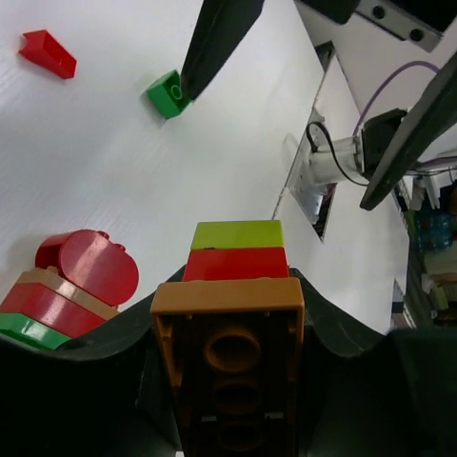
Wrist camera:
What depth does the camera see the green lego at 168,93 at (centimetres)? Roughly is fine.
34 centimetres
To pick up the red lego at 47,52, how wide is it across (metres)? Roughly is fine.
0.02 metres
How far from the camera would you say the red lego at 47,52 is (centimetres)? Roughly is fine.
25 centimetres
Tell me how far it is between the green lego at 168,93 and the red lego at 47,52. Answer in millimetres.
107 millimetres
